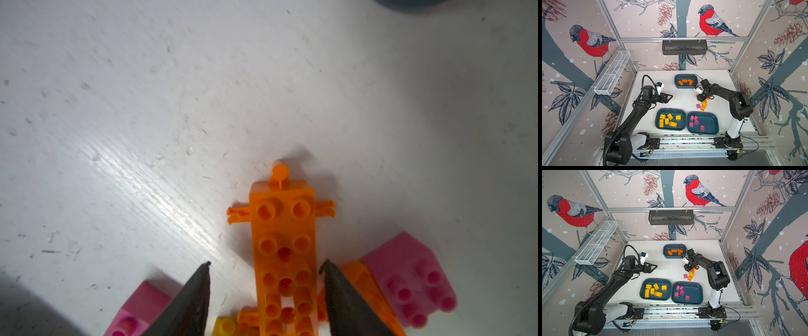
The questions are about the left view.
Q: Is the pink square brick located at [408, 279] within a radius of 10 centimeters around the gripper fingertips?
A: yes
